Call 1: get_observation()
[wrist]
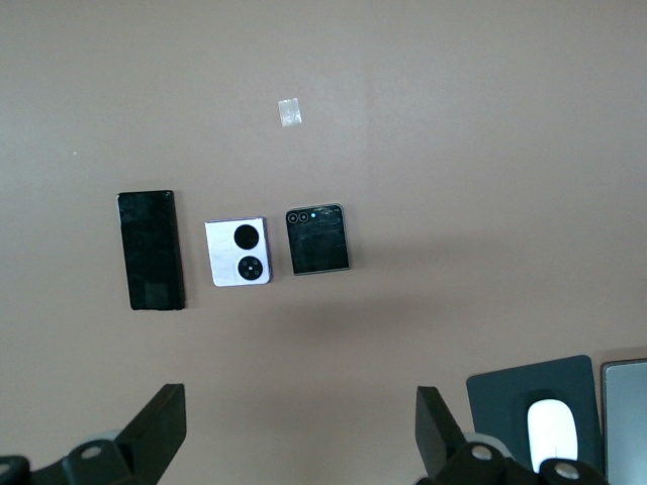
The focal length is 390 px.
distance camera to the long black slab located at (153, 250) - 50.0 cm.
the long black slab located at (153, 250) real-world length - 15.5 cm.
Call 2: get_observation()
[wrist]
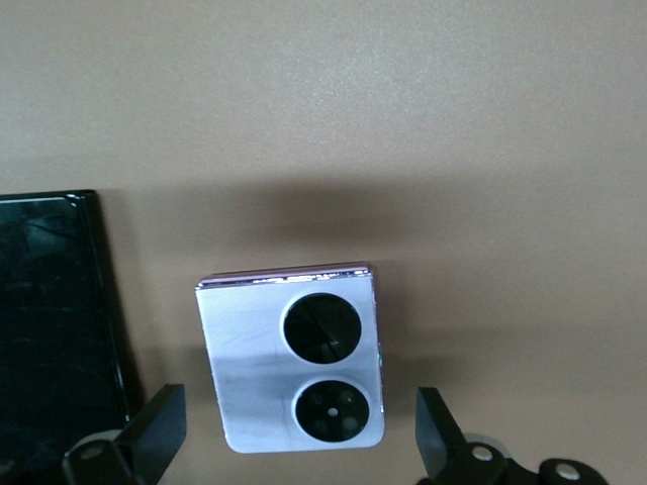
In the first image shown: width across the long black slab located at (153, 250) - 7.3 cm.
